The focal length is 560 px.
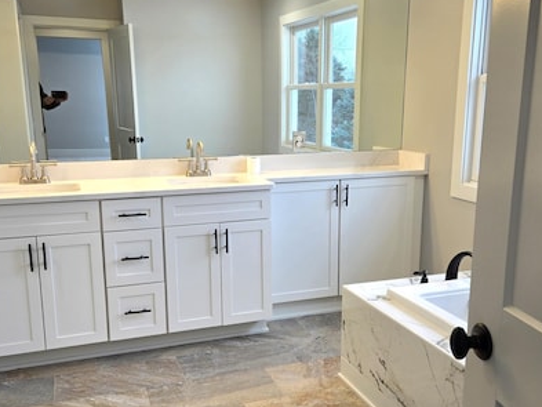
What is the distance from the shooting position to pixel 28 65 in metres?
3.18

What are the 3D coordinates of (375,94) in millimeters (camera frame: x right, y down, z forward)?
(719, -745, 3876)

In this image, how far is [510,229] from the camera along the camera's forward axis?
3.20ft

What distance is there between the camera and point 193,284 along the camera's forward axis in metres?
3.11

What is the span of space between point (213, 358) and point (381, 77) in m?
2.17

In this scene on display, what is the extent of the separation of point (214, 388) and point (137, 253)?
2.66 ft

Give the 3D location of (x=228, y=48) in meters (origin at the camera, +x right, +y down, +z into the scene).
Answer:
(-0.27, -0.99, 3.64)

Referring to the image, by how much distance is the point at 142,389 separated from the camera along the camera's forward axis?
2.72 meters

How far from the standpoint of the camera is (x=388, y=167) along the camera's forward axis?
3909mm

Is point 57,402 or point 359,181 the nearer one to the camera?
point 57,402

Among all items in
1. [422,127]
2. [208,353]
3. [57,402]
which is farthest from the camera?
[422,127]

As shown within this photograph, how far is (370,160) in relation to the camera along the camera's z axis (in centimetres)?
395

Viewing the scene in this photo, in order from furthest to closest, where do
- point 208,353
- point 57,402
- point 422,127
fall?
point 422,127
point 208,353
point 57,402

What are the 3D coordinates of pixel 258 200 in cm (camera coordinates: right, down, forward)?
(-7, -1, 318)

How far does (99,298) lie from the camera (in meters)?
2.93

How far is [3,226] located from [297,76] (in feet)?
6.87

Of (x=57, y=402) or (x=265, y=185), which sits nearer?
(x=57, y=402)

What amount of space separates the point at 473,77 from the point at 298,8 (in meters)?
1.21

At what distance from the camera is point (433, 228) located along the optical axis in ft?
12.2

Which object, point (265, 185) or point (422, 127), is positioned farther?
point (422, 127)

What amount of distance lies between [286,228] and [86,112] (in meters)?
1.38

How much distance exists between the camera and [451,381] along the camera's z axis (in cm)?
200

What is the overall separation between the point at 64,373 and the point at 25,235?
75 centimetres
